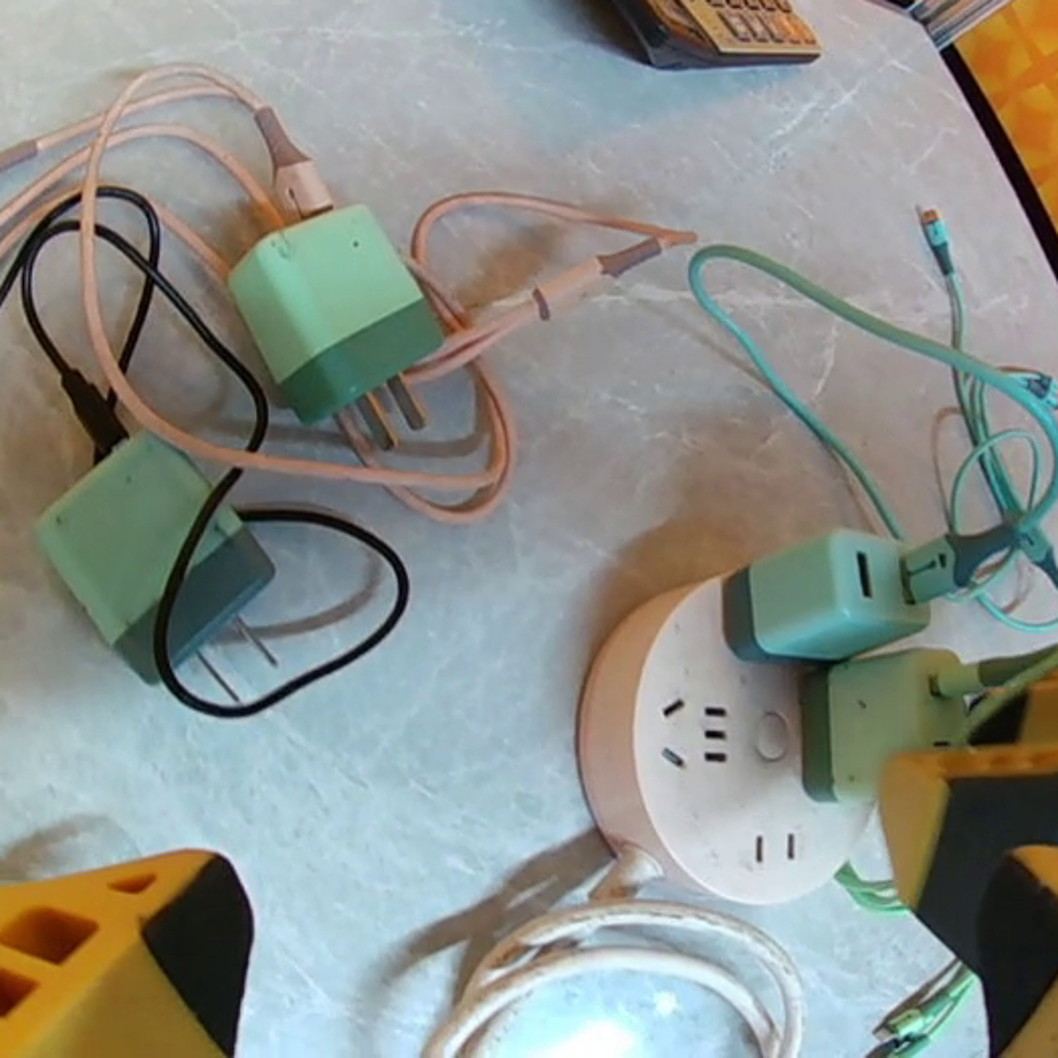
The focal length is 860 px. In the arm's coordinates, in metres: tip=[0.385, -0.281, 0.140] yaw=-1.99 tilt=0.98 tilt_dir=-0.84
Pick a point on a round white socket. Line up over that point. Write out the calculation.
Round white socket: pixel (693, 780)
Going straight down, the gripper lands at: (334, 836)
Offset right in the image ≈ 0.089 m
Offset up in the image ≈ 0.018 m
Image right, in the arm's axes = (cos(yaw), sin(yaw)) = (cos(-1.99), sin(-1.99)) = (-0.407, -0.913)
Image up, in the arm's axes = (-sin(yaw), cos(yaw)) = (0.913, -0.407)
Move = offset right × image right + offset up × image up = 0.089 × (-0.407, -0.913) + 0.018 × (0.913, -0.407) = (-0.020, -0.089) m
Target = tip + move = (0.385, -0.281) + (-0.020, -0.089) = (0.365, -0.370) m
Distance to move = √((-0.020)² + (-0.089)²) = 0.091 m
Lined up to begin with (within 0.02 m)? 0.091 ≥ 0.02, so no
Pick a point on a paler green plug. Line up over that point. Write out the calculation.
Paler green plug: pixel (865, 719)
Going straight down, the gripper lands at: (334, 836)
Offset right in the image ≈ 0.130 m
Offset up in the image ≈ 0.032 m
Image right, in the arm's axes = (cos(yaw), sin(yaw)) = (cos(-1.99), sin(-1.99)) = (-0.407, -0.913)
Image up, in the arm's axes = (-sin(yaw), cos(yaw)) = (0.913, -0.407)
Move = offset right × image right + offset up × image up = 0.130 × (-0.407, -0.913) + 0.032 × (0.913, -0.407) = (-0.024, -0.132) m
Target = tip + move = (0.385, -0.281) + (-0.024, -0.132) = (0.361, -0.413) m
Distance to move = √((-0.024)² + (-0.132)²) = 0.134 m
Lined up to begin with (within 0.02 m)? 0.134 ≥ 0.02, so no
